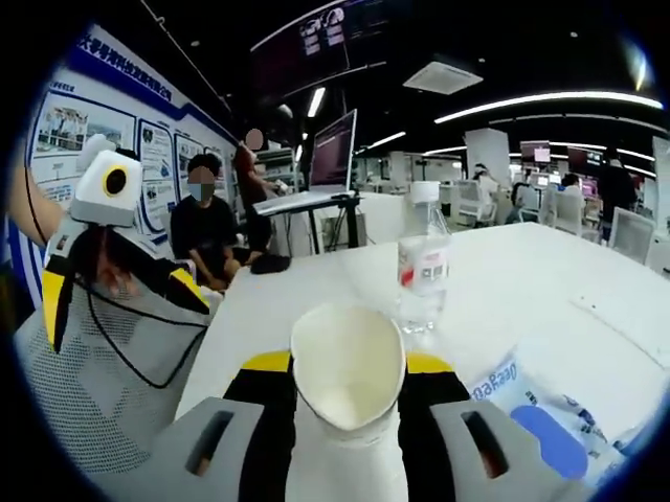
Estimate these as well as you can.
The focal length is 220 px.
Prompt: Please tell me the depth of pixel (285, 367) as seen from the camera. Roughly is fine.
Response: about 3 inches

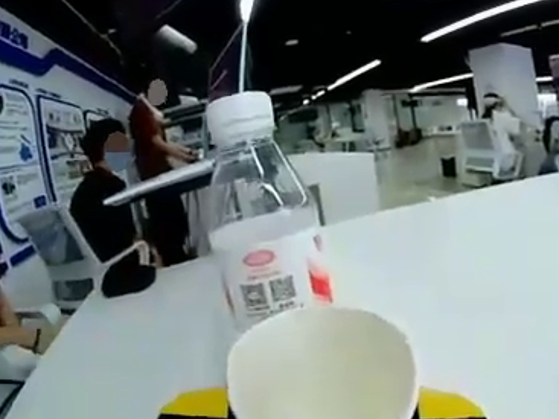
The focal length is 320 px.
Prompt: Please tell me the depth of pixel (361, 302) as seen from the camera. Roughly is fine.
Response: about 11 inches

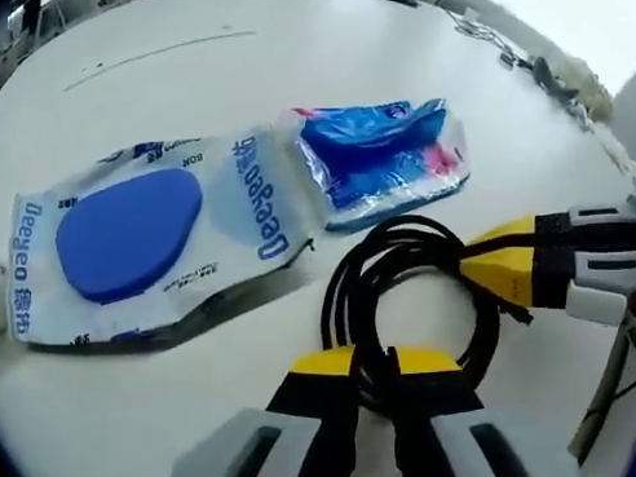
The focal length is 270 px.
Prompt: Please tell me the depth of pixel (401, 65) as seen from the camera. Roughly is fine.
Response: about 12 inches

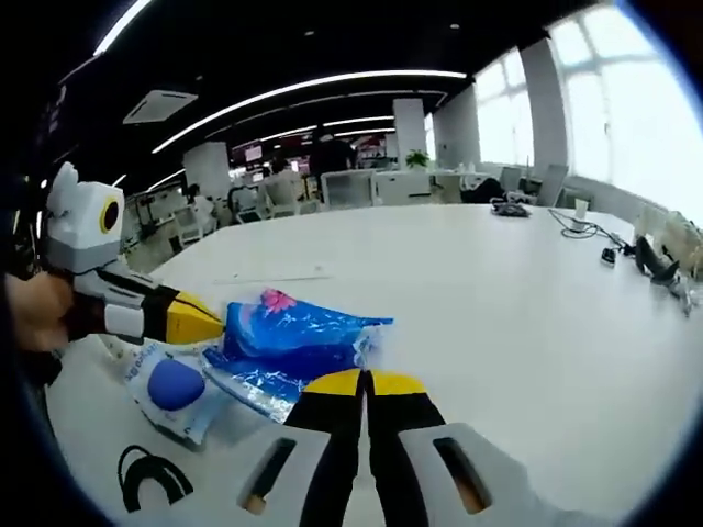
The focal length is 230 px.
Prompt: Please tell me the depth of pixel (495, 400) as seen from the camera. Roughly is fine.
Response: about 6 inches

